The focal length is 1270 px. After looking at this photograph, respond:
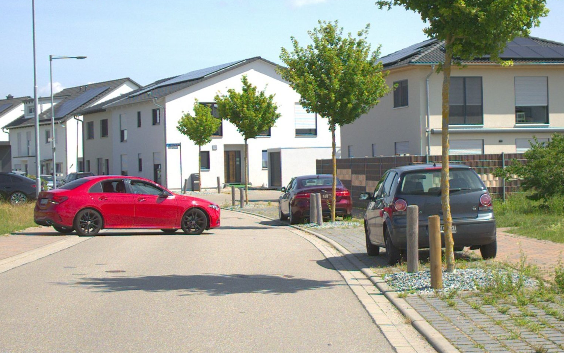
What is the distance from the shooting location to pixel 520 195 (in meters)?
38.5

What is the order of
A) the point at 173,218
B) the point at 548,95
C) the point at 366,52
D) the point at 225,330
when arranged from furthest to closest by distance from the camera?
1. the point at 548,95
2. the point at 366,52
3. the point at 173,218
4. the point at 225,330

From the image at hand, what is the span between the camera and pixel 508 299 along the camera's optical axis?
43.8 ft

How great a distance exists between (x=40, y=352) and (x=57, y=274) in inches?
289

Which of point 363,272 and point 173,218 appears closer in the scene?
point 363,272

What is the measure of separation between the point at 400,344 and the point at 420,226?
5.93 m

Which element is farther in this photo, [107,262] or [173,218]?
[173,218]

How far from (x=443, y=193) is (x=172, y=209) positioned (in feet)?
41.8

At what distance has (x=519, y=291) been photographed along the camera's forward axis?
13788mm

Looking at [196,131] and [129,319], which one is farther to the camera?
[196,131]

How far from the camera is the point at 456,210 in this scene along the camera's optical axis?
1588 cm

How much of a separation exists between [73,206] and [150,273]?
11780 millimetres

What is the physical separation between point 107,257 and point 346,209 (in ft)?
48.6

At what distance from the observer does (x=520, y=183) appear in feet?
128

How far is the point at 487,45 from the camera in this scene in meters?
15.3

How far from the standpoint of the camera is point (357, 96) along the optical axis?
112ft

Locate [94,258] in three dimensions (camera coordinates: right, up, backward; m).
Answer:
(-3.11, -1.35, -21.10)

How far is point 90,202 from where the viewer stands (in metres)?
29.3

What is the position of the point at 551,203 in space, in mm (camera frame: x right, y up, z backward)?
(7298, -727, -34448)

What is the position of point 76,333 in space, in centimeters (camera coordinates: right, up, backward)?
(-186, -141, -1144)

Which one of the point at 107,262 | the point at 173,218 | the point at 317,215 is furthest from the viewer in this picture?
the point at 317,215

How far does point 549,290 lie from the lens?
44.2 feet

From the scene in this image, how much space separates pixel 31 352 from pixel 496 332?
4.03 metres
